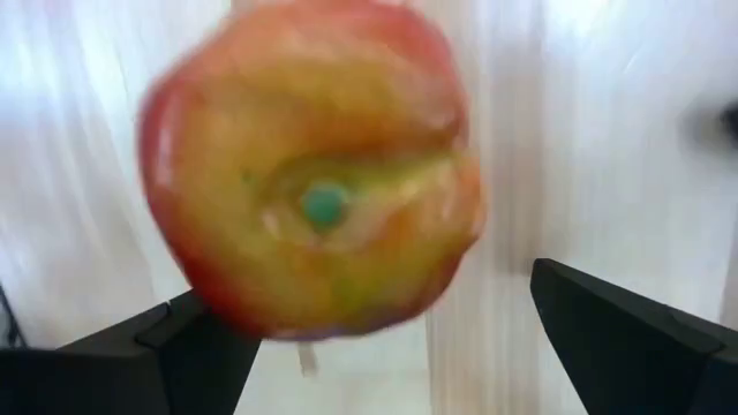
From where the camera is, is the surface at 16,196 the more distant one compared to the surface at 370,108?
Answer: Yes
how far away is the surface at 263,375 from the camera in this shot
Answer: About 13.2 centimeters
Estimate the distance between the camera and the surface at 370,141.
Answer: About 7.2 centimeters
